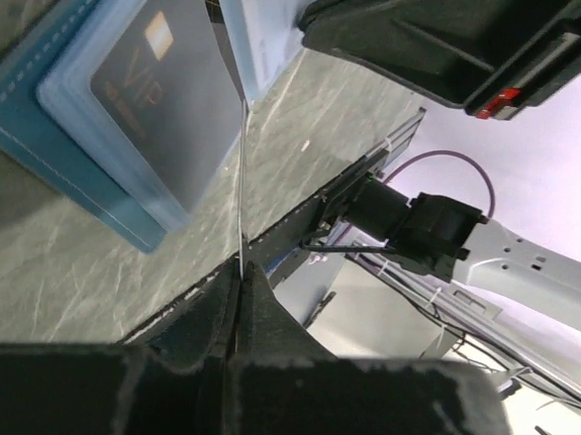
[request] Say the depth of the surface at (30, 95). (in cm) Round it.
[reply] The surface at (30, 95) sits about 10 cm away.
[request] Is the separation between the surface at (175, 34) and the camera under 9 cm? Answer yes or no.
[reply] No.
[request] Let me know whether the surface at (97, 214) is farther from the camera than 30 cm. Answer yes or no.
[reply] No.
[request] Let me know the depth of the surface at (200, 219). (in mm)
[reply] It's about 236 mm away.
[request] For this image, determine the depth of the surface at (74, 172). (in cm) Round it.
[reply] The surface at (74, 172) sits about 12 cm away.
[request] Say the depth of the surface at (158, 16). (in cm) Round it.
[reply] Somewhere near 11 cm.
